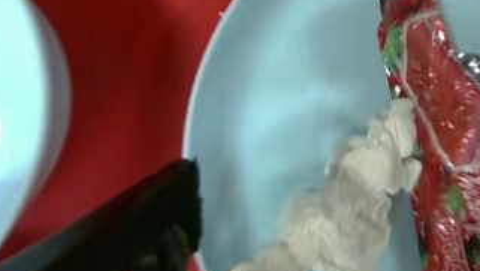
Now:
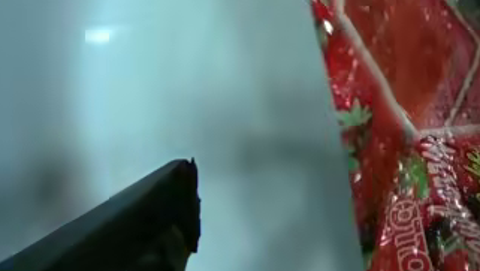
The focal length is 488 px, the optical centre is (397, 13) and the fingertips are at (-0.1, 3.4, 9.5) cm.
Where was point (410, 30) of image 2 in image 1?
[447, 96]
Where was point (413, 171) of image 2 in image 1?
[452, 197]
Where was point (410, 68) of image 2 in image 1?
[448, 122]
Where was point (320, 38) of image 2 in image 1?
[398, 95]
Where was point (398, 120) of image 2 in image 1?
[441, 159]
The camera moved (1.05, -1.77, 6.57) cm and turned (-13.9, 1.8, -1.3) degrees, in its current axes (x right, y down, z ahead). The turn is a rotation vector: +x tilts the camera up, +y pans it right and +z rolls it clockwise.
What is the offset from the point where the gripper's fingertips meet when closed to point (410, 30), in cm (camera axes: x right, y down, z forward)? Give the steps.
In image 1: (447, 96)
Lens distortion: small
Corrected for the turn = (447, 96) rotated by (13.9, -1.8, 1.3) degrees = (430, -22)
Disparity in y = -22 - 30 = -52 px
Pixels from centre = -22 - 13 = -35 px
Depth = (focal length * move down - pixels from centre * move ahead) / disparity = (488 * (-1.77) - (-35) * 6.57) / (-52) = (-863.76 - (-229.95)) / (-52) = -633.81 / (-52) = 12.2 cm
Right of the camera = (x - centre x) * depth / focal length = (410 - 397) * 12.2 / 488 = 0.3 cm
Down from the camera = (y - centre y) * depth / focal length = (30 - 13) * 12.2 / 488 = 0.4 cm
From the fingertips = (right, down, depth) - fingertips = (0.3, 0.4, 12.2) - (-0.1, 3.4, 9.5) = (0.4, -3.0, 2.7) cm
Between the fingers? no
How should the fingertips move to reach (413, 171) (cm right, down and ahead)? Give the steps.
In image 1: (452, 197)
Lens distortion: small
Corrected for the turn = (452, 197) rotated by (13.9, -1.8, 1.3) degrees = (431, 71)
Disparity in y = 71 - 171 = -100 px
Pixels from centre = 71 - 13 = 58 px
Depth = (focal length * move down - pixels from centre * move ahead) / disparity = (488 * (-1.77) - 58 * 6.57) / (-100) = (-863.76 - 381.06) / (-100) = -1244.82 / (-100) = 12.4 cm
Right of the camera = (x - centre x) * depth / focal length = (413 - 397) * 12.4 / 488 = 0.4 cm
Down from the camera = (y - centre y) * depth / focal length = (171 - 13) * 12.4 / 488 = 4.0 cm
From the fingertips = (right, down, depth) - fingertips = (0.4, 4.0, 12.4) - (-0.1, 3.4, 9.5) = (0.5, 0.6, 2.9) cm
Between the fingers? no
